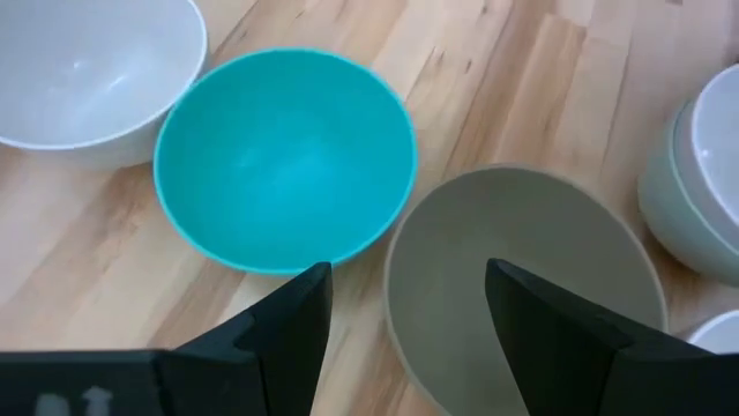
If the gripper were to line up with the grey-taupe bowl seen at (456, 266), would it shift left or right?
right

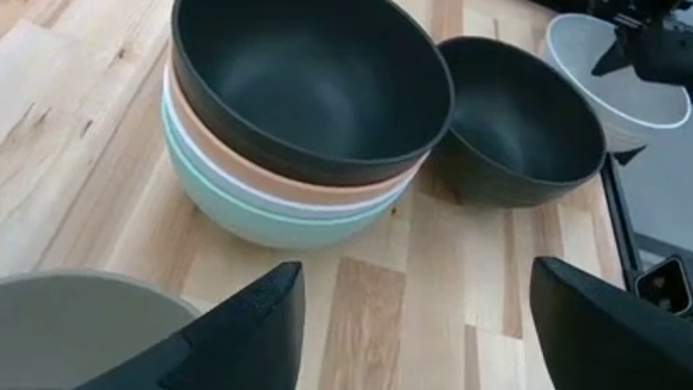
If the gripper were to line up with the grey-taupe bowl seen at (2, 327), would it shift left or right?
left

